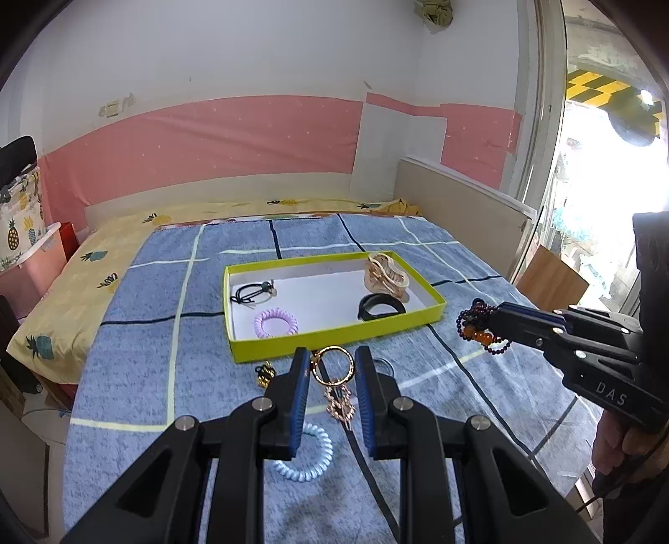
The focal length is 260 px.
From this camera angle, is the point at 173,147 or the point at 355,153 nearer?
the point at 173,147

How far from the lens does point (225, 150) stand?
116.2cm

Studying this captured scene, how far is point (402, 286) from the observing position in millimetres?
349

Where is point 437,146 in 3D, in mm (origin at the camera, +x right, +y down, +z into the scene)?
(587, -780, 1177)

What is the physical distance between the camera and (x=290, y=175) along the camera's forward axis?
1.363 meters

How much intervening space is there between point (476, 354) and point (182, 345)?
368mm

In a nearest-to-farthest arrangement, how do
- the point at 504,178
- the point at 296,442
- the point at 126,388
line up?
the point at 296,442, the point at 126,388, the point at 504,178

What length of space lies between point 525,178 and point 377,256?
0.990 metres

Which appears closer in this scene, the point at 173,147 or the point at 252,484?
the point at 252,484

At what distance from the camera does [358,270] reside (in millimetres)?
428

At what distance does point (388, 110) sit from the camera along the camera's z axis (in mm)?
1258

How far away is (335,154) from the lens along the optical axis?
1358 millimetres

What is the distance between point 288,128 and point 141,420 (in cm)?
142.8

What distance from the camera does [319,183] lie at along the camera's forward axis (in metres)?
1.438

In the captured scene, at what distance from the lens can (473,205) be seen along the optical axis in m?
0.968

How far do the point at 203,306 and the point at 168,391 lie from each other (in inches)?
5.33

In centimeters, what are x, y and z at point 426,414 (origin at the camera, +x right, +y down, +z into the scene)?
(3.0, 4.0, 7.0)

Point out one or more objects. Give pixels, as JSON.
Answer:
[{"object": "yellow-green tray", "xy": [234, 334]}, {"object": "gold ring charm", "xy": [332, 368]}, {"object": "beaded bracelet", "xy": [480, 329]}]
